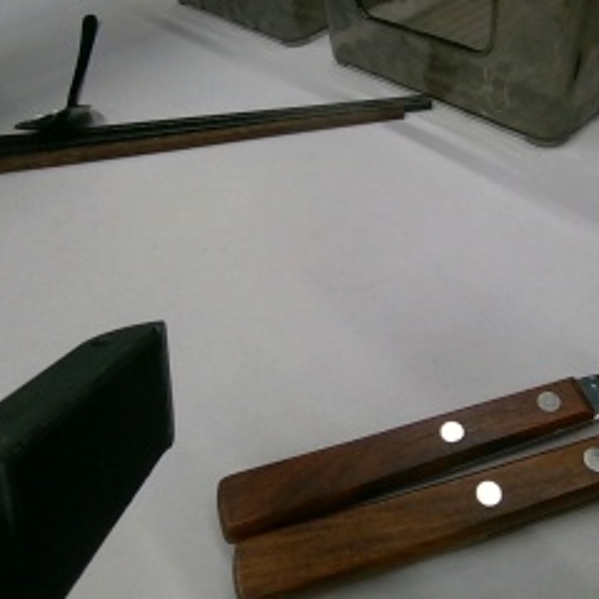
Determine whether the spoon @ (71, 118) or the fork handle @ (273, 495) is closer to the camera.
fork handle
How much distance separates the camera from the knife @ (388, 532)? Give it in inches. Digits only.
4.8
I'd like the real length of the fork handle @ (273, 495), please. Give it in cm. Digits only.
9.4
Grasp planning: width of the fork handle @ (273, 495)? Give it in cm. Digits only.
1.3
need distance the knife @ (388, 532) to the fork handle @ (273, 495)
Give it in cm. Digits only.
2.9
